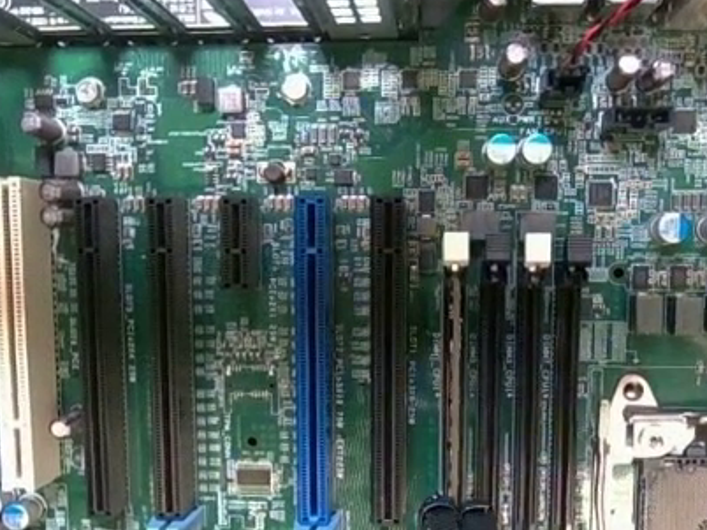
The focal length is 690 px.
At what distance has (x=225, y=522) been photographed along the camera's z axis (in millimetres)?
200

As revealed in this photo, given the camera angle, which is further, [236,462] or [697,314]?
[236,462]

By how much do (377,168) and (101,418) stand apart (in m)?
0.104

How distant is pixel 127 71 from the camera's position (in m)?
0.200

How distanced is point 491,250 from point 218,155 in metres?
0.081

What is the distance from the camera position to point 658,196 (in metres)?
0.184

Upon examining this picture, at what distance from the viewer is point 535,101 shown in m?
0.187

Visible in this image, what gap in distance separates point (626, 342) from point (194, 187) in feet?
0.419

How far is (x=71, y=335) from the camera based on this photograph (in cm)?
20.3

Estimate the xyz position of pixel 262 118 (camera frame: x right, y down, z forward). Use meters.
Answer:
(-0.025, -0.040, 0.196)

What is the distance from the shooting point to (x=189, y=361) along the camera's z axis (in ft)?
0.651

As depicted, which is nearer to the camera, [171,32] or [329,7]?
[329,7]

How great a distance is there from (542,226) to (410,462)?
7.5cm

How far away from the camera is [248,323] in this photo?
198 mm

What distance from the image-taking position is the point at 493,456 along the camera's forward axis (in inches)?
7.39

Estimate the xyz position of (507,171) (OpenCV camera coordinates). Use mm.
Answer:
(42, -25, 189)

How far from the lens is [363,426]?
19.5 cm

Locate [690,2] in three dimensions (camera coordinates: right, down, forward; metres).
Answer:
(0.079, -0.061, 0.162)

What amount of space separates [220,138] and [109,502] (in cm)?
10.6

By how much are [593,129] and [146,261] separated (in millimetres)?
128
